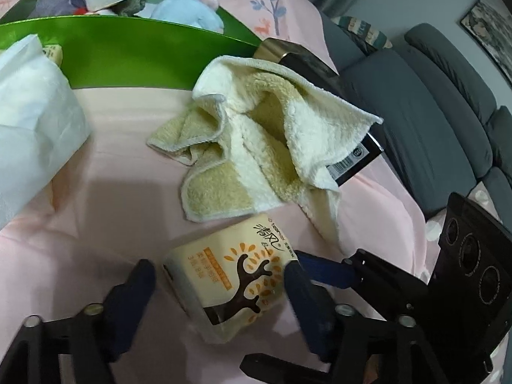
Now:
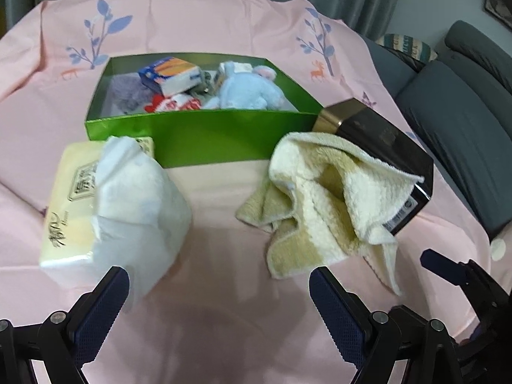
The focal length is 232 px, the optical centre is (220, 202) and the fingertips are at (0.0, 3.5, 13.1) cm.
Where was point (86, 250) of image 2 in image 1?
out of view
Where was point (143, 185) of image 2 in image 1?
[32, 87]
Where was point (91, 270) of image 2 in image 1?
out of view
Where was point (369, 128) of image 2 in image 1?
[317, 68]
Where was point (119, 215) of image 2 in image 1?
out of view
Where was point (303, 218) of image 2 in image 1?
[231, 150]
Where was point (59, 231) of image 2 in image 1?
out of view
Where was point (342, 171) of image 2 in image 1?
[283, 98]
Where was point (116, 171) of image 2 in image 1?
[7, 74]
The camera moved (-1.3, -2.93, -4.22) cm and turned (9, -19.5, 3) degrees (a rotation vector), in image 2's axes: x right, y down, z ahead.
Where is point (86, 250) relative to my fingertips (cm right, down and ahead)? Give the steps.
Match in image 1: out of view, so can't triangulate
Depth ≈ 12.4 cm
Right of the camera ≈ -8.3 cm
Down from the camera ≈ 2.9 cm
Offset = (right, down, depth) − fingertips = (-8.3, 2.9, 12.4) − (0.0, 3.5, 13.1) = (-8.3, -0.6, -0.7) cm
If I closed now, would that point be between the fingertips? no
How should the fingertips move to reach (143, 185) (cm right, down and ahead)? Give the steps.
Match in image 1: (32, 87)
Lens distortion: too large to triangulate
Depth ≈ 16.3 cm
Right of the camera ≈ -5.6 cm
Down from the camera ≈ -1.2 cm
Offset = (right, down, depth) − fingertips = (-5.6, -1.2, 16.3) − (0.0, 3.5, 13.1) = (-5.6, -4.7, 3.2) cm
If I closed now, would that point be between the fingertips? no
